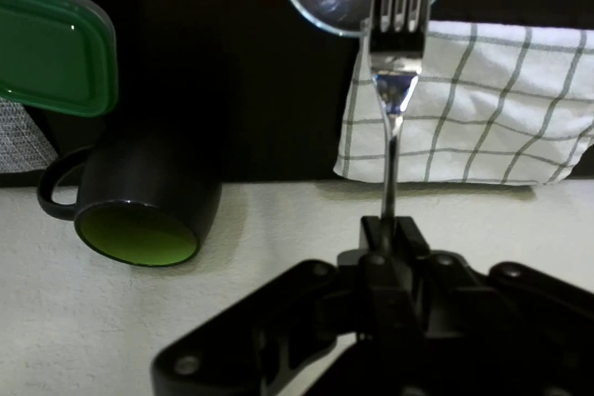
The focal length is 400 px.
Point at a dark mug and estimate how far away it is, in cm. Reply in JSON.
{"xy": [142, 212], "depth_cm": 28.1}
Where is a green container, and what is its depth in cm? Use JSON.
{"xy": [39, 43], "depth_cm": 25.6}
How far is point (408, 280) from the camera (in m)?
0.14
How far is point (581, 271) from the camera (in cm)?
36.7
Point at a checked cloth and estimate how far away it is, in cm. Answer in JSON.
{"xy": [528, 91], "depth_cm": 30.5}
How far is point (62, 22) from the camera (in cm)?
24.6
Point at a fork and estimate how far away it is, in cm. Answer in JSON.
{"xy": [401, 26], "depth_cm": 15.5}
